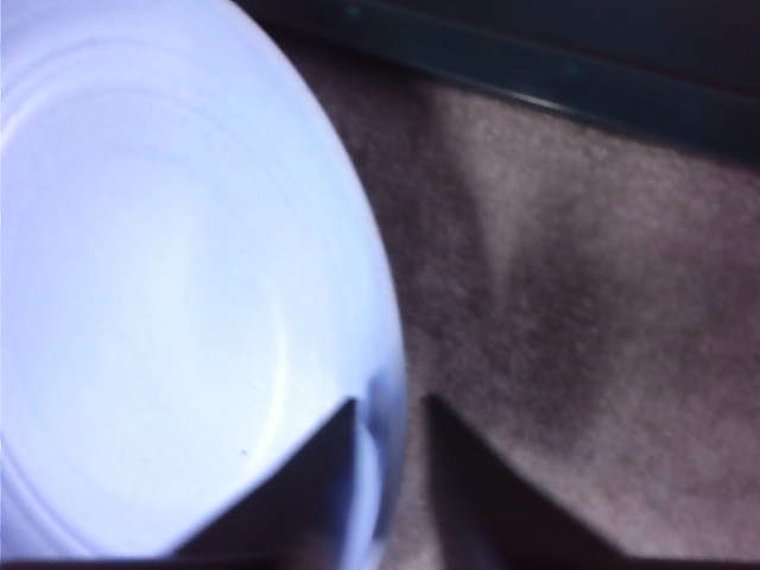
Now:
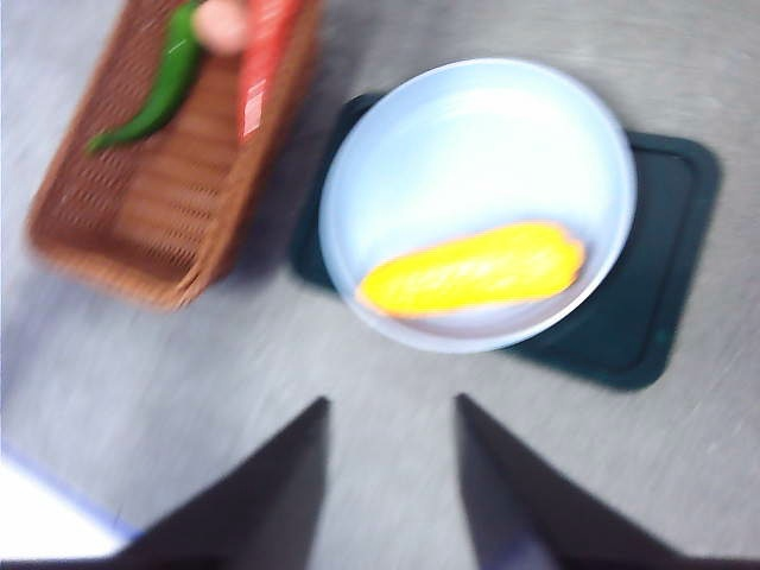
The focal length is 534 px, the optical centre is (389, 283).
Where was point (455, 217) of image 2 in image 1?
out of view
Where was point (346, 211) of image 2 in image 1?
out of view
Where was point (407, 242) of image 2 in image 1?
out of view
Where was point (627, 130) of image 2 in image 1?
out of view
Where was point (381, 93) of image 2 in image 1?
out of view
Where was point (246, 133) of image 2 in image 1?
out of view
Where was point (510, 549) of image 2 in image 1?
on the gripper
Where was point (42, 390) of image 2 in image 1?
out of view
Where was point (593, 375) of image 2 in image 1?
out of view
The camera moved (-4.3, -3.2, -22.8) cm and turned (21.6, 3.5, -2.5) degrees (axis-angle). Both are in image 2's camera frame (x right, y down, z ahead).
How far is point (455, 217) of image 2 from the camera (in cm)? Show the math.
In image 1: out of view, so can't triangulate
Estimated depth ≈ 37.2 cm
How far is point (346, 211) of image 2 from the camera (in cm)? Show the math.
In image 1: out of view, so can't triangulate
Estimated depth ≈ 38.3 cm
